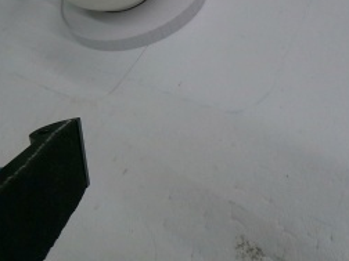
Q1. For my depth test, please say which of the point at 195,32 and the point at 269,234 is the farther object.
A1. the point at 195,32

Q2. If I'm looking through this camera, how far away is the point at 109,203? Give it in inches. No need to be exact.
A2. 9 inches

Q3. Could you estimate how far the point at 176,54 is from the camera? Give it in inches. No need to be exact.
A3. 11 inches

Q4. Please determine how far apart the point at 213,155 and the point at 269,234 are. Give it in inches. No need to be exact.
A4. 3 inches

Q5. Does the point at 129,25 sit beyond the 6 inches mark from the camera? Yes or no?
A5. yes

